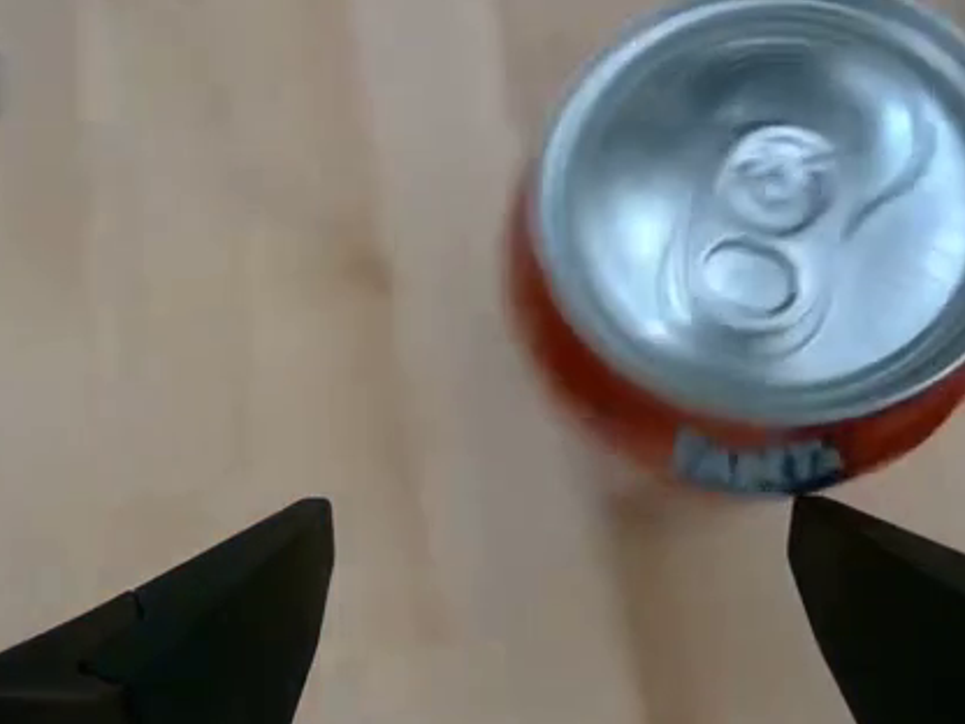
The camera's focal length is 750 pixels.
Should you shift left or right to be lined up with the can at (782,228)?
right
